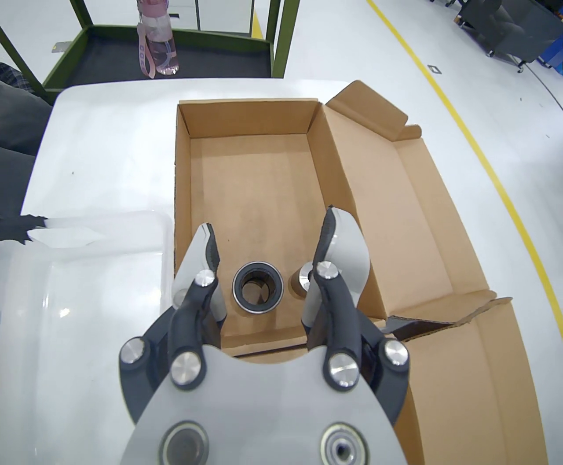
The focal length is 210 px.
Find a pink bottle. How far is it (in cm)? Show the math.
Position in the image: (154, 48)
Edge pixels: (138, 40), (173, 34)
Size in pixels = √((173 - 138)² + (40 - 34)²) = 36 px
Actual size ≈ 10.1 cm
Distance = focal length × actual size / size in pixels = 210 × 10.1 / 36 = 58.9 cm
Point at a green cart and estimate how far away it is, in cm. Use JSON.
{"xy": [220, 63], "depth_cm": 69.2}
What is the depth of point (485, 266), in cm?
104.6
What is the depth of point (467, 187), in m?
1.226
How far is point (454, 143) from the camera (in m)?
1.362
